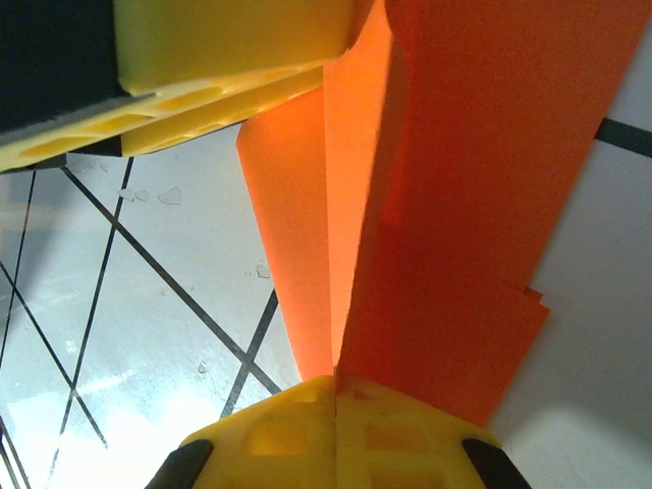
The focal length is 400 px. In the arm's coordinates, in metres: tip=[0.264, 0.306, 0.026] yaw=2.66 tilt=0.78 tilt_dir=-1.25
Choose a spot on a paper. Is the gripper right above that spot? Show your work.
Paper: at (480, 205)
Where the gripper would land: (367, 381)
Gap right in the image: about 0.031 m
Gap up in the image: about 0.042 m
Image right, in the arm's axes = (cos(yaw), sin(yaw)) = (cos(2.66), sin(2.66)) = (-0.886, 0.463)
Image up, in the arm's axes = (-sin(yaw), cos(yaw)) = (-0.463, -0.886)
Move = gap right * image right + gap up * image up = 0.031 * (-0.886, 0.463) + 0.042 * (-0.463, -0.886) = (-0.047, -0.023) m
Target = tip + move = (0.264, 0.306) + (-0.047, -0.023) = (0.217, 0.283) m
Distance to move = sqrt((-0.047)^2 + (-0.023)^2) = 0.052 m
Lined up (within 0.02 m)? 0.052 >= 0.02, so no
